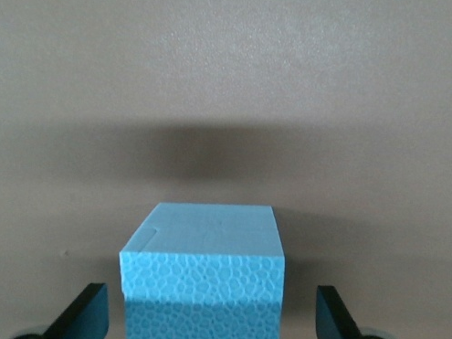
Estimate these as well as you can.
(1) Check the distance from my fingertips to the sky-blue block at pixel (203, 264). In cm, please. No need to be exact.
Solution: 4 cm
